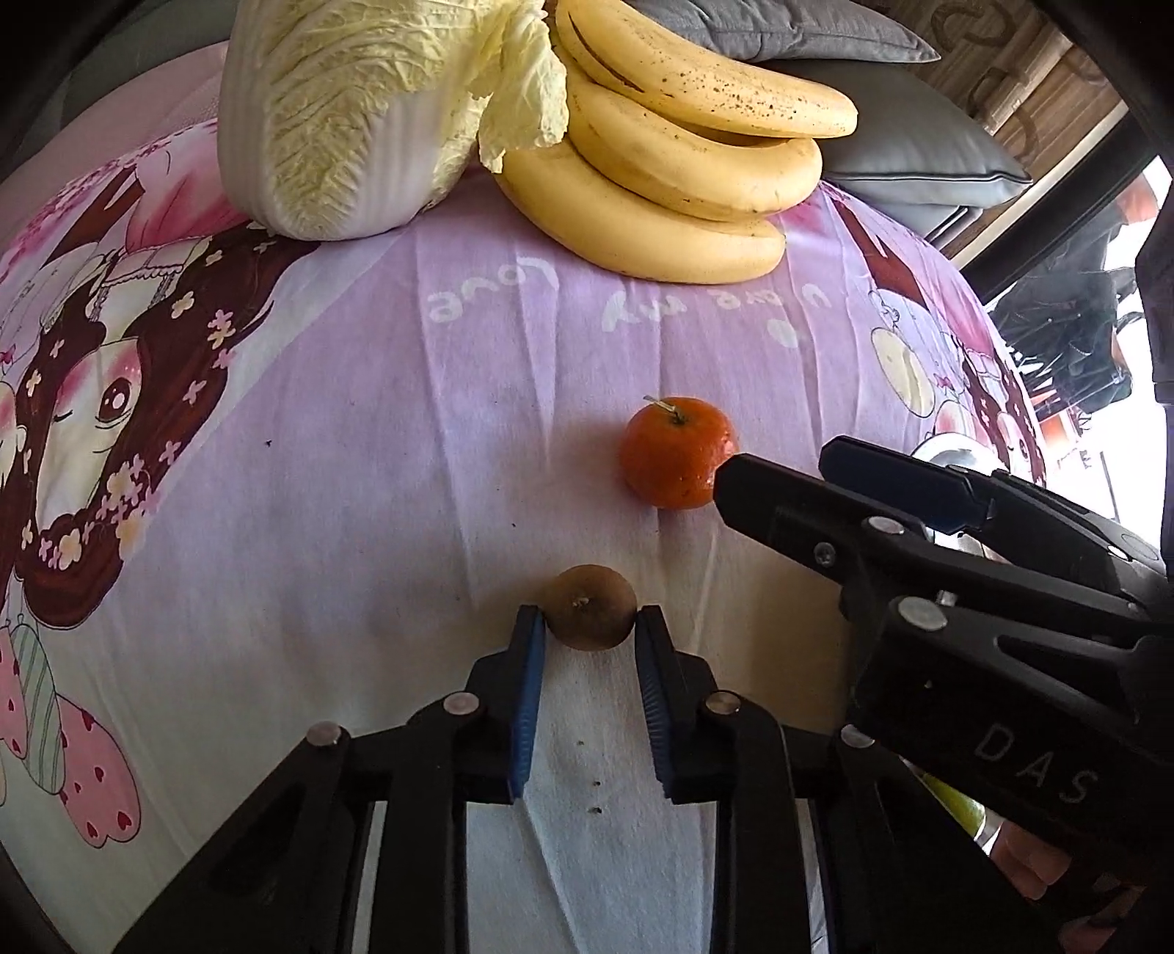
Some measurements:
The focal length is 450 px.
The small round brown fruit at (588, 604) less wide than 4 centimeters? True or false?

True.

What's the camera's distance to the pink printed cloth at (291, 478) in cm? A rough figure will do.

12

